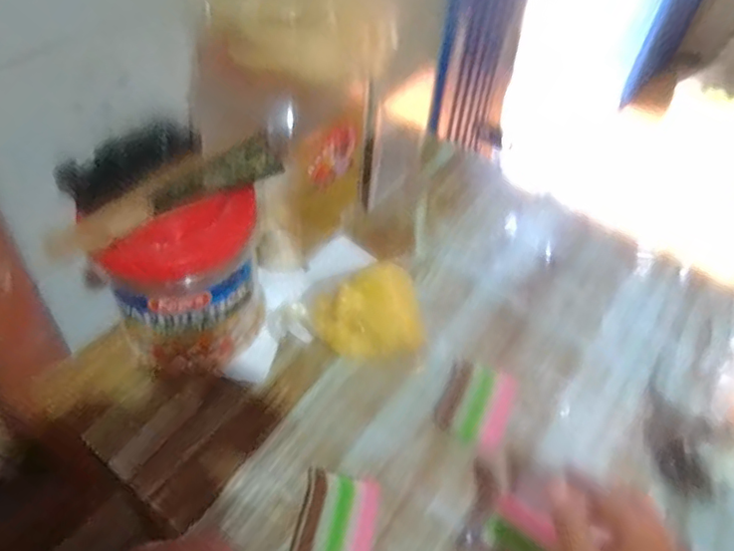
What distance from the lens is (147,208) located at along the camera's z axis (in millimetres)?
458

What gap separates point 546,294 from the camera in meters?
0.67

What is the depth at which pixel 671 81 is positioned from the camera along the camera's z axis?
247.5 cm

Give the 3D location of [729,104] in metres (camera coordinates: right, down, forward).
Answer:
(1.399, -0.662, 2.294)

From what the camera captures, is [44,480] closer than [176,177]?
No

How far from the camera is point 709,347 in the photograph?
631 mm

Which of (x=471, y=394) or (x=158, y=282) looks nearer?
(x=158, y=282)

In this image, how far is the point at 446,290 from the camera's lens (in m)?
0.67

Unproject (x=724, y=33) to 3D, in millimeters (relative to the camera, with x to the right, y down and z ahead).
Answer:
(1388, -940, 2295)

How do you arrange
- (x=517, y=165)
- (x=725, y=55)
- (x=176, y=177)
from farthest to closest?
(x=725, y=55), (x=517, y=165), (x=176, y=177)

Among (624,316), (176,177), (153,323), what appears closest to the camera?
(176,177)

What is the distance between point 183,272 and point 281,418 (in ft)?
0.54

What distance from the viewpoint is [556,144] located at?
237.8cm

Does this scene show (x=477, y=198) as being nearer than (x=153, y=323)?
No

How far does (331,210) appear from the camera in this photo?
2.147ft

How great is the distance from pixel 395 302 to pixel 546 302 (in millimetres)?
184

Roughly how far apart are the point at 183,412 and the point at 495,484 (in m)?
0.28

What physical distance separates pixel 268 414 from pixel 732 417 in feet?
1.27

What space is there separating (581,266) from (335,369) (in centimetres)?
32.1

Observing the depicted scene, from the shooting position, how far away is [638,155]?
2.28 meters

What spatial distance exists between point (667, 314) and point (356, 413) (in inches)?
14.36

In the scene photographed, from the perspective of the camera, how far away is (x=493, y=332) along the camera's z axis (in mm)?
633

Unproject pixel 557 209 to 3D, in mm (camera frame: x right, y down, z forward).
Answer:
(245, -85, 770)
